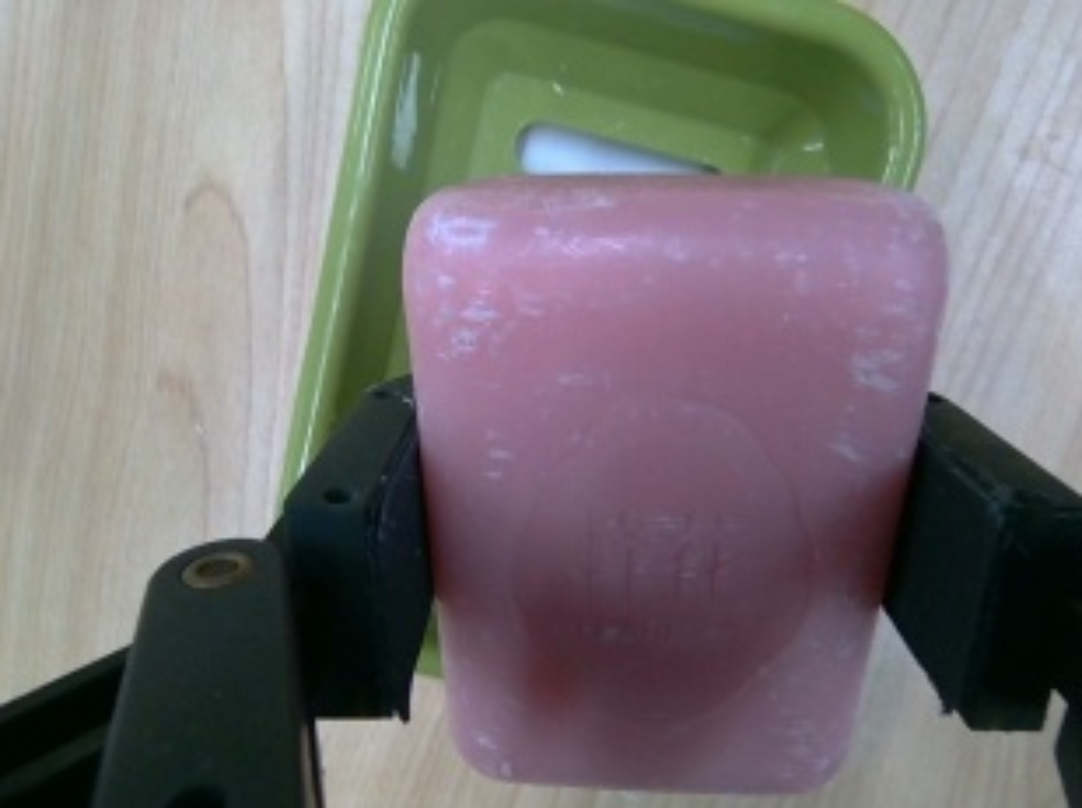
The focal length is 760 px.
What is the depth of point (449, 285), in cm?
7.2
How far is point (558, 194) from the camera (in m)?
0.07
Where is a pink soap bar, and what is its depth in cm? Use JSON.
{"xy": [670, 327], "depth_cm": 7.0}
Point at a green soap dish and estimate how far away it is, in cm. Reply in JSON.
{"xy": [737, 85], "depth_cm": 13.7}
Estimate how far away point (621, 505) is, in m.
0.08
